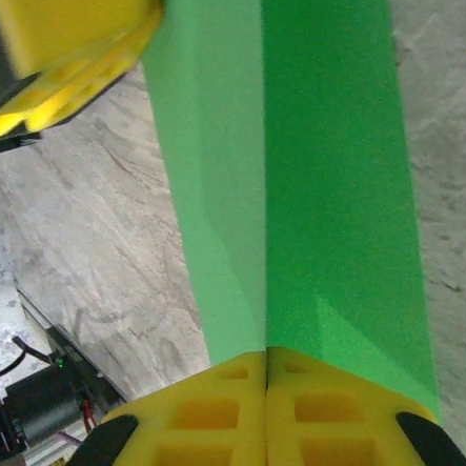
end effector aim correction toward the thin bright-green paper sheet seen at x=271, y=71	0.001m to the right and 0.061m up.
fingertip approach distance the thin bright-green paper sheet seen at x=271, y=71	0.033m.
